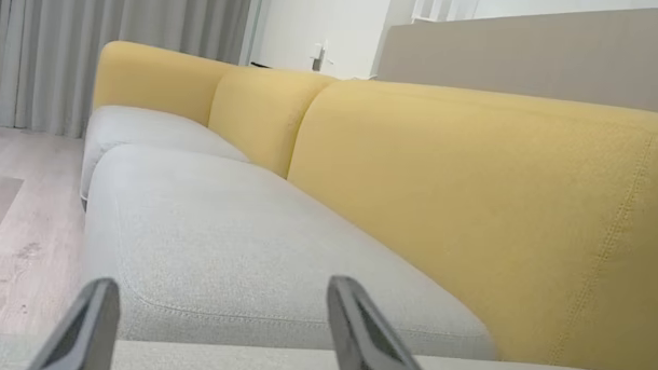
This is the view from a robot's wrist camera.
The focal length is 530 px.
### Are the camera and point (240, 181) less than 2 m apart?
Yes

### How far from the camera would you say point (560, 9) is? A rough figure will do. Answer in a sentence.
From the viewpoint of this photo, point (560, 9) is 1.7 m away.

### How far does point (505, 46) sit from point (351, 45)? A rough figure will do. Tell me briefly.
Point (351, 45) and point (505, 46) are 0.8 m apart.

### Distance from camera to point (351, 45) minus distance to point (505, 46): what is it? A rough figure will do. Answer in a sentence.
Subtracting the depth of point (505, 46) from that of point (351, 45) gives 0.7 m.

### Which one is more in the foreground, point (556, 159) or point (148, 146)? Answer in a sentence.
Checking point (556, 159) against point (148, 146), the one with less depth is point (556, 159).

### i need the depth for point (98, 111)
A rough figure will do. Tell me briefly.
The camera depth at point (98, 111) is 2.4 m.

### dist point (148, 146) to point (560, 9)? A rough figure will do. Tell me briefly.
The estimated distance from point (560, 9) to point (148, 146) is 1.2 m.

